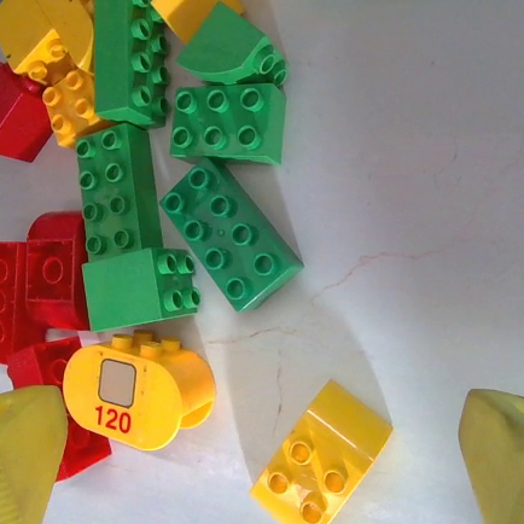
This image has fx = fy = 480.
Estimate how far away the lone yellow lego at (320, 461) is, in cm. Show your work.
True size ≈ 3.0 cm
Edge pixels: (288, 438), (355, 487)
Size in the image = sqrt((355 - 288)^2 + (487 - 438)^2) = 83 px
Distance from the camera = focal length * true size / size in the image = 480 * 3.0 / 83 = 17.3 cm
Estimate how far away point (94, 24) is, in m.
0.221
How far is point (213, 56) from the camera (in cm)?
19.7
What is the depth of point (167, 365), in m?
0.202
